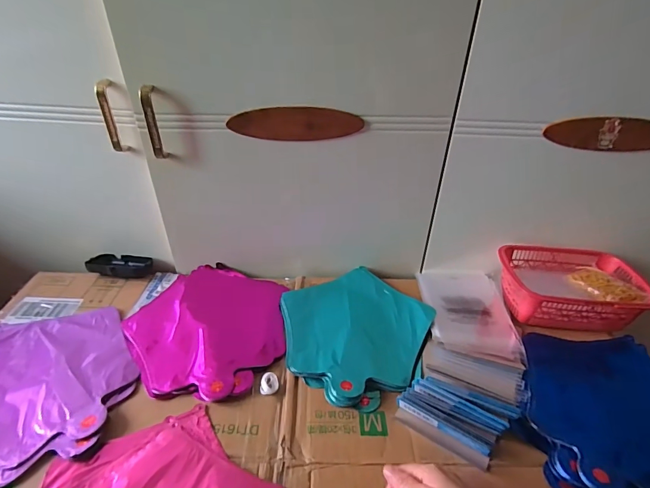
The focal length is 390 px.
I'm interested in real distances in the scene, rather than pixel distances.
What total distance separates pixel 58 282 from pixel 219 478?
1.635ft

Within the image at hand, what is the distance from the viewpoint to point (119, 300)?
25.72 inches

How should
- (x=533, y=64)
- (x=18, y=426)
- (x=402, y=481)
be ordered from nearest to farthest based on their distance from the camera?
1. (x=402, y=481)
2. (x=18, y=426)
3. (x=533, y=64)

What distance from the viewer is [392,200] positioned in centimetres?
73.8

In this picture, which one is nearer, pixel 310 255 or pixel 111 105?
pixel 111 105

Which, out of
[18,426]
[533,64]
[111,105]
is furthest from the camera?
[533,64]

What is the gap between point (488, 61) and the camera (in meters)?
0.652

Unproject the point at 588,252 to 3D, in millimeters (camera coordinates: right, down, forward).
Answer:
(473, 16, 693)

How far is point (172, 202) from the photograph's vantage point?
25.94 inches

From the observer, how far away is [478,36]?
2.103 feet

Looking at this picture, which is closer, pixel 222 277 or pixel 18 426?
pixel 18 426

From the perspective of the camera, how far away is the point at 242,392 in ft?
1.667

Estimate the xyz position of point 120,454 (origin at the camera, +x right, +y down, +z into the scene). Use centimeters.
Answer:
(-23.3, 24.1, 44.2)

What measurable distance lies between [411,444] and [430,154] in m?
0.480

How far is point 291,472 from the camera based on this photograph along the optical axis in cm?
43.2

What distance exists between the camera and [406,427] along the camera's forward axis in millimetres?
478

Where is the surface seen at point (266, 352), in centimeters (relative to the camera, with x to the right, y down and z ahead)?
(-8.4, 15.8, 55.9)

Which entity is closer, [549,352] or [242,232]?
[549,352]

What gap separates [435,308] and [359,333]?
0.455ft

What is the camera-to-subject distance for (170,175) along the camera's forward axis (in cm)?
63.5

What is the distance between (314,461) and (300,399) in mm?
82

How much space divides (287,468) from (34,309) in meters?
0.497

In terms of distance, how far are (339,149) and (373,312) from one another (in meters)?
0.316
